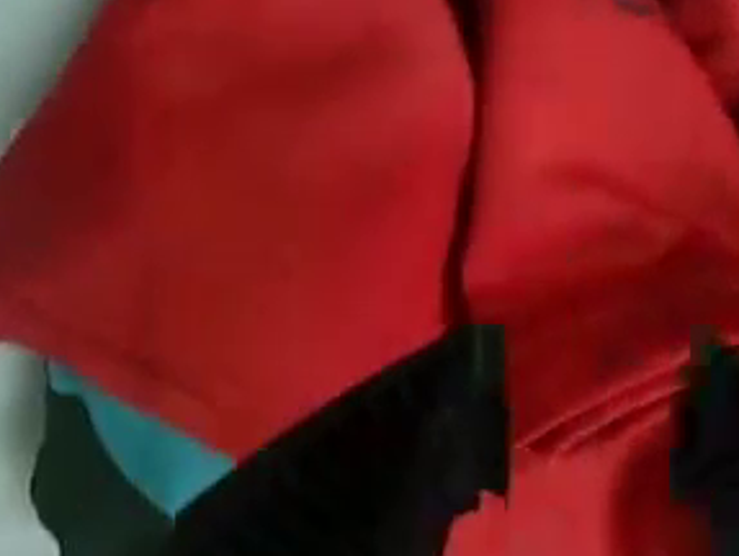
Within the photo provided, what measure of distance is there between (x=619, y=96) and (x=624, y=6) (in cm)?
1.5

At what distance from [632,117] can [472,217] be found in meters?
0.032

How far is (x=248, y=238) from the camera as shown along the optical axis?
171mm

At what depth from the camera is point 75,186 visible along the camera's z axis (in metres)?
0.169

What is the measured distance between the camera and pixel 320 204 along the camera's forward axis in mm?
174

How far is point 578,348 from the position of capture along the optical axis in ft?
0.548

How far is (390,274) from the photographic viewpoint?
0.579ft

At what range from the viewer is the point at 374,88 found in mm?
177

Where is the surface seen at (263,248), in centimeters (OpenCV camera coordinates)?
(-1.5, -0.4, 17.1)

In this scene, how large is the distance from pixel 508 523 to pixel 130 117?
0.266ft

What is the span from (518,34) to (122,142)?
61 mm

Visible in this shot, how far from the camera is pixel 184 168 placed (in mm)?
171

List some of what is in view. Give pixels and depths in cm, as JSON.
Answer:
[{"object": "crumpled red shirt", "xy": [498, 173], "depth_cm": 17.9}]

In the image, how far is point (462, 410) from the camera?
0.396ft

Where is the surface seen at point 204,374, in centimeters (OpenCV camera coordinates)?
(-2.2, 1.3, 16.6)
